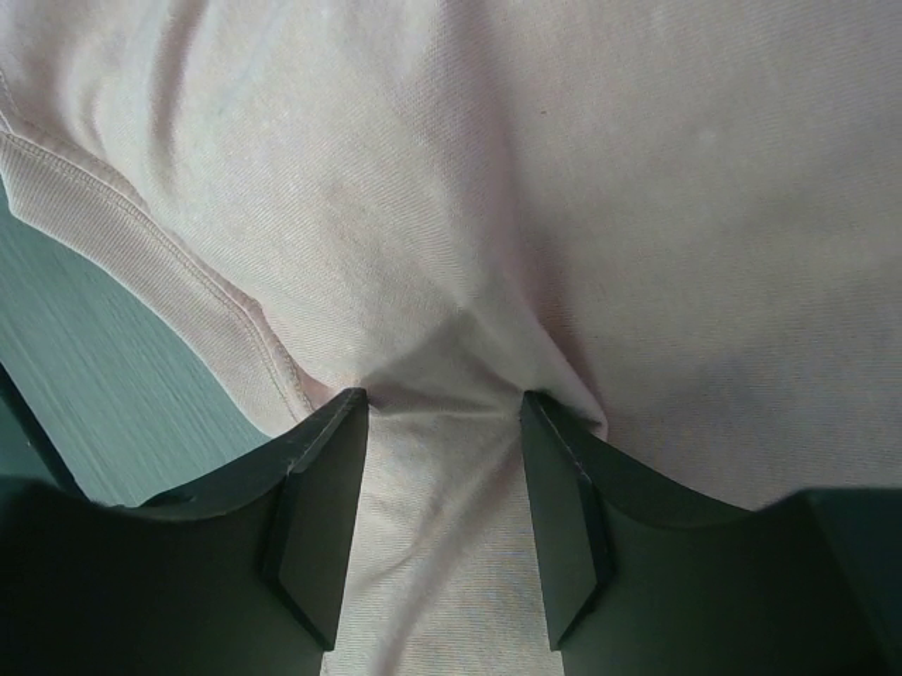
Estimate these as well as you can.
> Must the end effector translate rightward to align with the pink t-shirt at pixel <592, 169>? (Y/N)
Y
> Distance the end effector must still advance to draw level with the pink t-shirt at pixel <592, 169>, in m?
0.030 m
